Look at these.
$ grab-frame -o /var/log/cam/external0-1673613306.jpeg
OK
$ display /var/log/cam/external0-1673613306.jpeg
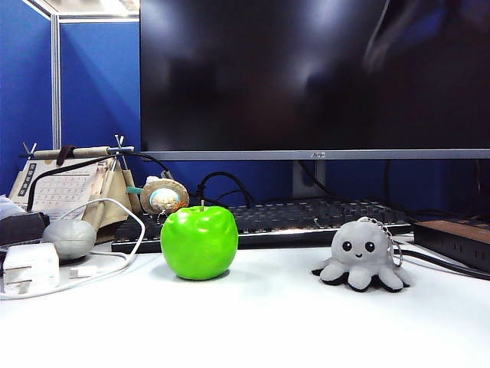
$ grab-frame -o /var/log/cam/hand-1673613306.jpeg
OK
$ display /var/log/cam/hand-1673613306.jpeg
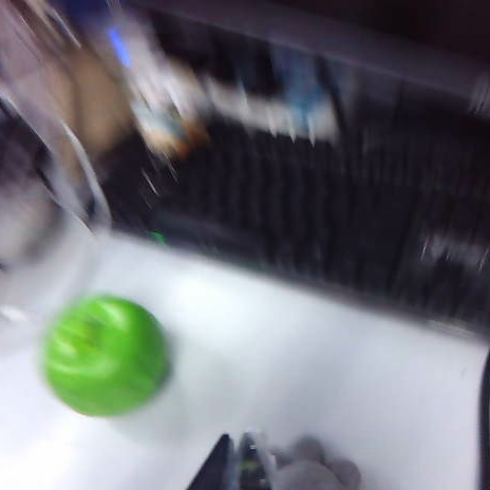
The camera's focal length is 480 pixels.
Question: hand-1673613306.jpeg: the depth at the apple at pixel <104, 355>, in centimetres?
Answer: 30.8 cm

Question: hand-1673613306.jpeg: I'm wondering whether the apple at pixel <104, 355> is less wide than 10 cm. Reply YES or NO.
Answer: YES

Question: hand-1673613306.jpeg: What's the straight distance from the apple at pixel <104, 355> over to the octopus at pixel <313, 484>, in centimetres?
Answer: 15.0 cm

